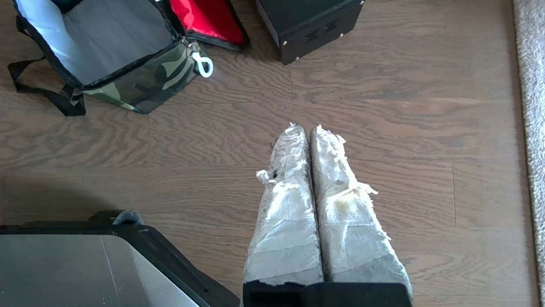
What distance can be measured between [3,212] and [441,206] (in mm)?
900

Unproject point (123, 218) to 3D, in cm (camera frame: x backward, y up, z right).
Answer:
(-55.5, -11.7, -26.9)

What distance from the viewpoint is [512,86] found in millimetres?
593

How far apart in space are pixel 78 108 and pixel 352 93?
1.863 ft

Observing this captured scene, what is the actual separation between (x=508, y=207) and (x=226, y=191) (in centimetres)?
55.6

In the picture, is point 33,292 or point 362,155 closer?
point 33,292

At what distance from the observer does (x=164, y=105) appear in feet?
2.137

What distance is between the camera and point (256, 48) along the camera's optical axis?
64.7cm

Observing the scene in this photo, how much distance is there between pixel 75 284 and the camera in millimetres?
384

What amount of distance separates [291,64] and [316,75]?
0.182 feet

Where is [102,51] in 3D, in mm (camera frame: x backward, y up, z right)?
(-660, 218, -363)

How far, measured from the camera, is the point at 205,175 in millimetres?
629

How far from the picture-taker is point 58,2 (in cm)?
64.4

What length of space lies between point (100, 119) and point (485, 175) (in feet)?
2.609

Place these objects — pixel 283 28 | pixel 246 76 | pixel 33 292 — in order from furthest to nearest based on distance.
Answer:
pixel 246 76 > pixel 283 28 > pixel 33 292

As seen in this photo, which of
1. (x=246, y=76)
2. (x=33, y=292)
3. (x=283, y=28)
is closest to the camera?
(x=33, y=292)

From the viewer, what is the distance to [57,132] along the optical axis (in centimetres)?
66.3

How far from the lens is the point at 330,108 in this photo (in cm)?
62.1

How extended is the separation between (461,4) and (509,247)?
49.8 cm

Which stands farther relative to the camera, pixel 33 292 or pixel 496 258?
pixel 496 258

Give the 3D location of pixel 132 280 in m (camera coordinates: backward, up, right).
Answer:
(-0.380, -0.156, -0.173)

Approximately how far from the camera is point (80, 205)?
0.643 m

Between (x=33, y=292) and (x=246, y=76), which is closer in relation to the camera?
(x=33, y=292)
